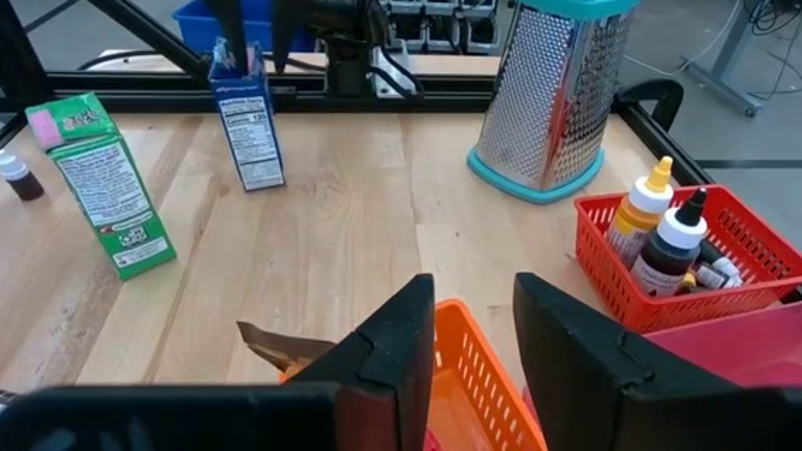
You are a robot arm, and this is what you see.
Q: Suppose the picture is rotated 360 degrees. Which side of the gripper would the yellow cap seen at 657,181 then be on, right or left?
A: right
Q: If a printer prints this photo starting from its bottom edge, which of the brown packet seen at 289,352 or the yellow cap seen at 657,181 gets printed first?
A: the brown packet
Q: If paint floods the photo upward from the bottom, does the yellow cap seen at 657,181 stay clear of it longer than the brown packet seen at 289,352?
A: yes
Q: If I exchange the positions of the brown packet seen at 289,352 and the yellow cap seen at 657,181, which way does the brown packet seen at 289,352 travel in this photo, right or left?
A: right
